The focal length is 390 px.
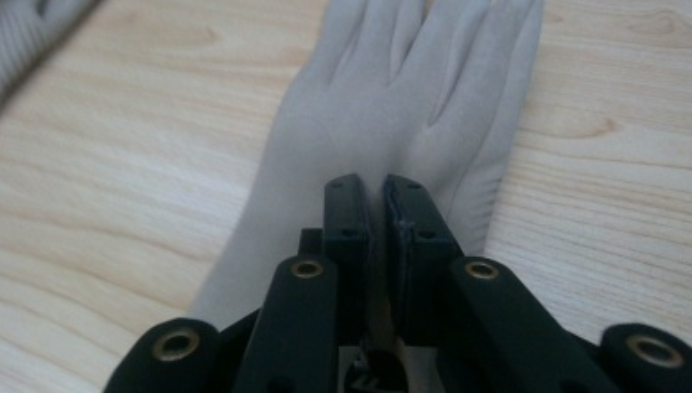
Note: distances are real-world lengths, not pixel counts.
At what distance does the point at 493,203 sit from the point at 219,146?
0.318ft

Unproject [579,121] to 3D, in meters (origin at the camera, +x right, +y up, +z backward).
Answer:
(0.091, 0.029, -0.154)

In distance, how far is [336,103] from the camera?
152 mm

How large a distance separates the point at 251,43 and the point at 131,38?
55mm

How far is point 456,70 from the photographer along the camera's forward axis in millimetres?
159

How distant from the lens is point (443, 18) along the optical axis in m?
0.17

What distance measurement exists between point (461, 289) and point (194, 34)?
0.16 meters

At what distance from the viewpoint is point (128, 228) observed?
126 millimetres

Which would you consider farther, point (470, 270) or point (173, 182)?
point (173, 182)

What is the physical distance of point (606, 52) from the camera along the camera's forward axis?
17.3cm

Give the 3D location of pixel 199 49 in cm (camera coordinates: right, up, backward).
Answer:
(-6.4, 6.5, -16.7)

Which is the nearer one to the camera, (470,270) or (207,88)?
(470,270)

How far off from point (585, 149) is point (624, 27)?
0.08 meters

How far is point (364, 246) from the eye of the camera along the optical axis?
78 millimetres

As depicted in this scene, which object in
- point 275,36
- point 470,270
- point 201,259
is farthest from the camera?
point 275,36

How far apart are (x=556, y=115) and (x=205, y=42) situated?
0.15 m

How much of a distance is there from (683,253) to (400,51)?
12.4cm

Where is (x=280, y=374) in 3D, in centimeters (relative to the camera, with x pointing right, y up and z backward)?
(-0.8, -2.3, -5.0)

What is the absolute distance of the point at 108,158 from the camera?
0.14 metres

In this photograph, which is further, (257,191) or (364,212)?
(257,191)

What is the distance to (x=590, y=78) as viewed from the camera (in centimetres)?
16.5

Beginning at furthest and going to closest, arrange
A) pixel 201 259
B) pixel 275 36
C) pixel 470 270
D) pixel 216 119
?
pixel 275 36 → pixel 216 119 → pixel 201 259 → pixel 470 270

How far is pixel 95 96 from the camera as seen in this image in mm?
153
